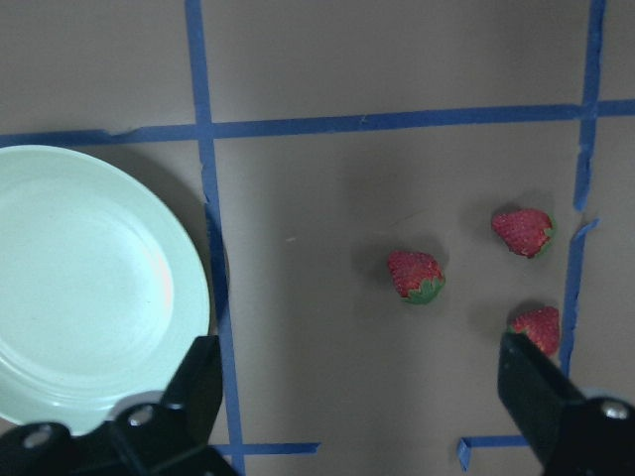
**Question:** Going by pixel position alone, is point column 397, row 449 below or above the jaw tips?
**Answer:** Below.

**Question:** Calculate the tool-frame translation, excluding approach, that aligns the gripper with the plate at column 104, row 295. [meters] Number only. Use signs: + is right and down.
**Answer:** (-0.163, 0.032)

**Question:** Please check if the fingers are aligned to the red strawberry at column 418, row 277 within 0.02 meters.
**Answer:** Nope.

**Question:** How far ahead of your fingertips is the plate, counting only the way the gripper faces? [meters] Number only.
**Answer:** 0.145

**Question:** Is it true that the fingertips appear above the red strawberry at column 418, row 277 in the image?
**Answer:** Nope.

